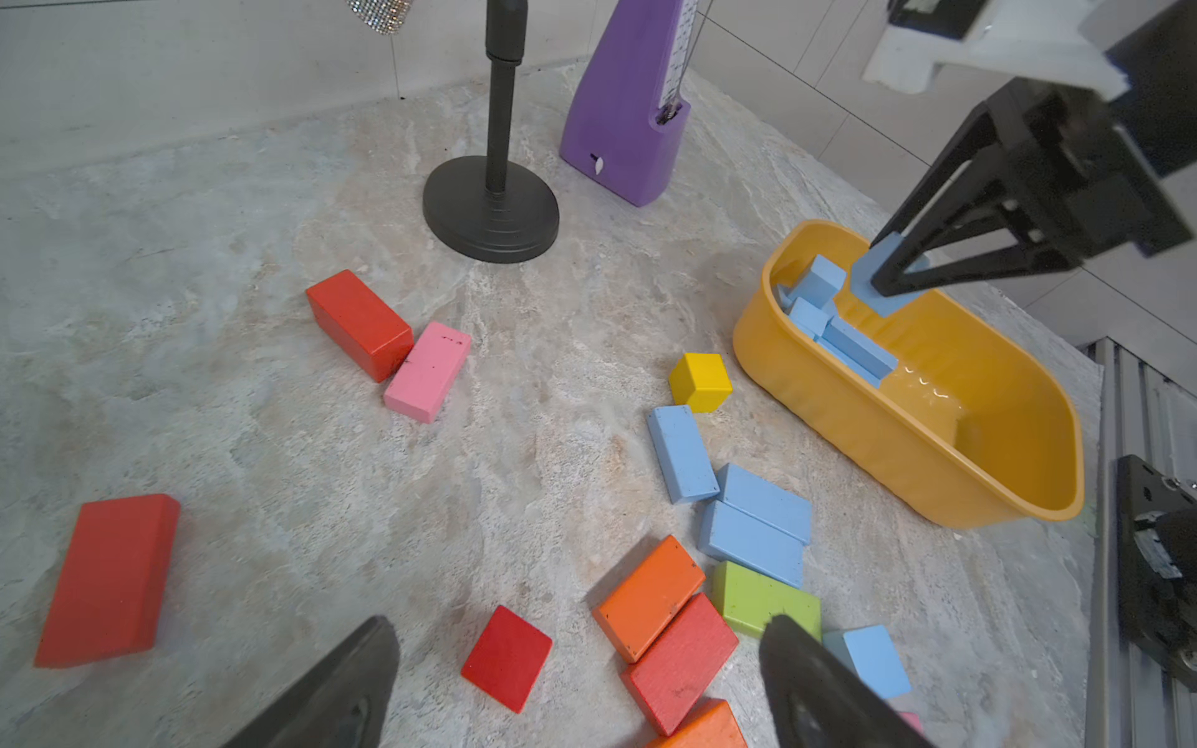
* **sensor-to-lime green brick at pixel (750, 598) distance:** 0.23 m
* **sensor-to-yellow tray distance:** 0.35 m
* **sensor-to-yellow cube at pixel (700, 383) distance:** 0.28 m
